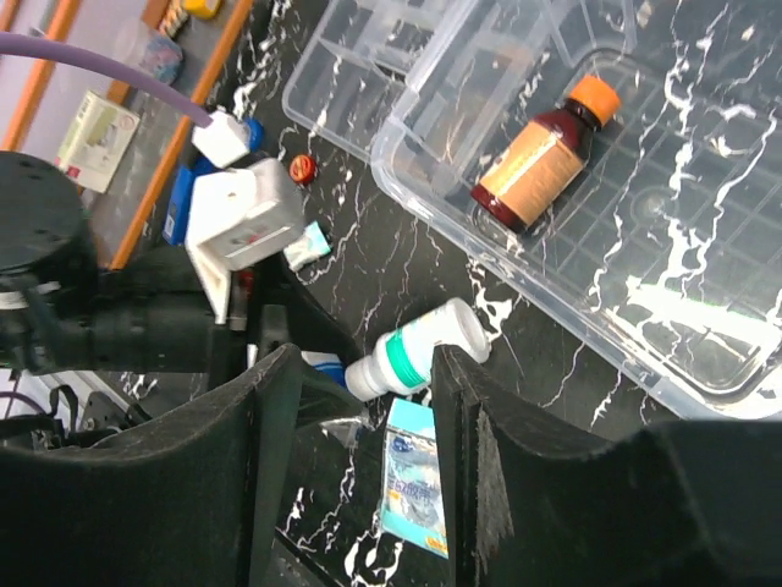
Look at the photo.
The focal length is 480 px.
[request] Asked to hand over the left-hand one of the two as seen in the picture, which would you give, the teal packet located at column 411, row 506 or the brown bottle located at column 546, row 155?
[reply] the teal packet
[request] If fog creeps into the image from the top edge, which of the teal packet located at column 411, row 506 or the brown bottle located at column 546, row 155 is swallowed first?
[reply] the brown bottle
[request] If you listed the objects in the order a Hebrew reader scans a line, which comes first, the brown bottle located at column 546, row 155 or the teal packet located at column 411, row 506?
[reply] the brown bottle
